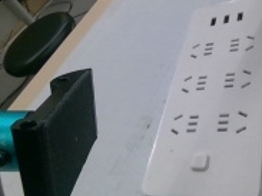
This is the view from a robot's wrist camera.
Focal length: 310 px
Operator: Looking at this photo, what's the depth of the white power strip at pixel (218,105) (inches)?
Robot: 9.5 in
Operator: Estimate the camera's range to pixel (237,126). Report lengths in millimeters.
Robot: 222 mm
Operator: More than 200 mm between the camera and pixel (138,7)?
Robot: yes
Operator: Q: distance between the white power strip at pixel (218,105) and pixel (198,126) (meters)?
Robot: 0.024 m
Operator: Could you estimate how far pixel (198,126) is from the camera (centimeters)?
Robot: 23.9 cm
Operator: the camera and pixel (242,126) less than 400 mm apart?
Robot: yes
